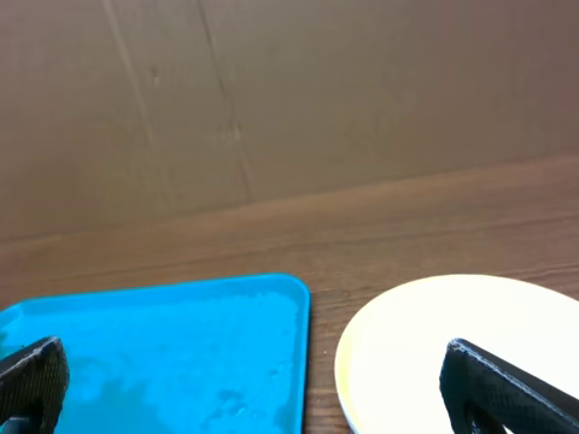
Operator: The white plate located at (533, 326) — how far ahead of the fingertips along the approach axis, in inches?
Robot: 6.1 inches
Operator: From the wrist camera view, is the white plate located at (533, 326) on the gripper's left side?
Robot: No
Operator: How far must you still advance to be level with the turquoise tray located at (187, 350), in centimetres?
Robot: 21.3 centimetres
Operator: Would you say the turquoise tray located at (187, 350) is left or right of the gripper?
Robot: Left
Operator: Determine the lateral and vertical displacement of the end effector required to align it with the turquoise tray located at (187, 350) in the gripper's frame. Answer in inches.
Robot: Left: 2.5 inches, down: 7.9 inches
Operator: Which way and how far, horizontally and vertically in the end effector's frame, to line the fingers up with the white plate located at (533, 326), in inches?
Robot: Right: 8.1 inches, down: 4.8 inches
